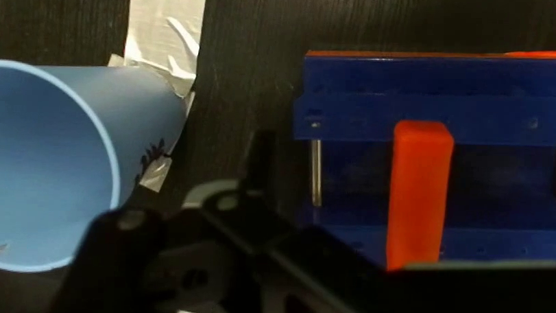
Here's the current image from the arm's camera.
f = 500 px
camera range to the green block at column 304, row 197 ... Not visible
light blue cup (x, y) ... column 49, row 162
